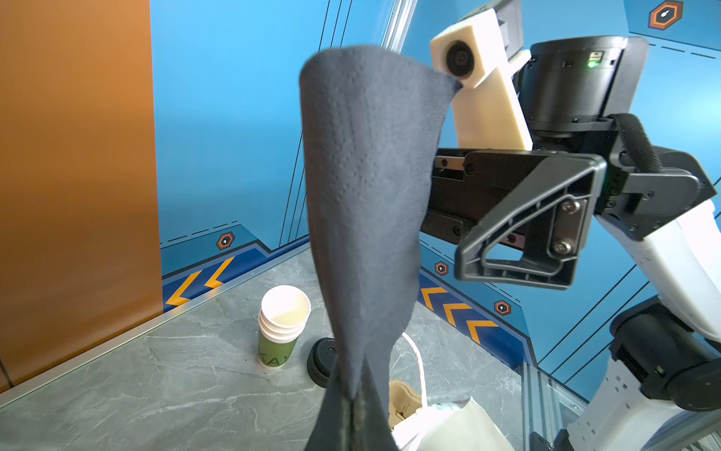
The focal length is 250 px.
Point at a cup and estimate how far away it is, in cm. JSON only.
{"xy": [284, 314], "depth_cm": 45.0}
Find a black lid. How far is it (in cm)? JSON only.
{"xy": [321, 357], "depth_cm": 51.4}
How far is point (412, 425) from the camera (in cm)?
25.0
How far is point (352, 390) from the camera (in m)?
0.073
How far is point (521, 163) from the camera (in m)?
0.144
